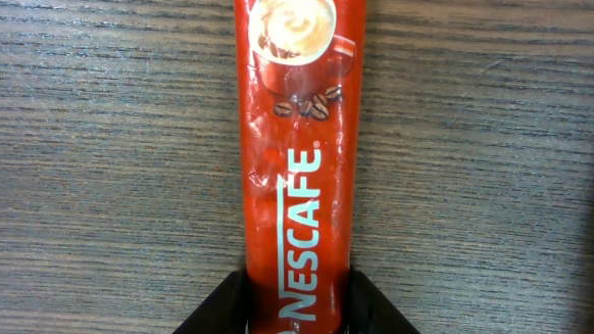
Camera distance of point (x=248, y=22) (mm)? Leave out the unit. 67
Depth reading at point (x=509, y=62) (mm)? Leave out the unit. 81
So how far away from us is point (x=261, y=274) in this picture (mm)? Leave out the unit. 82
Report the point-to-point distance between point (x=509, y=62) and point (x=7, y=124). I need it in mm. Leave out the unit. 130
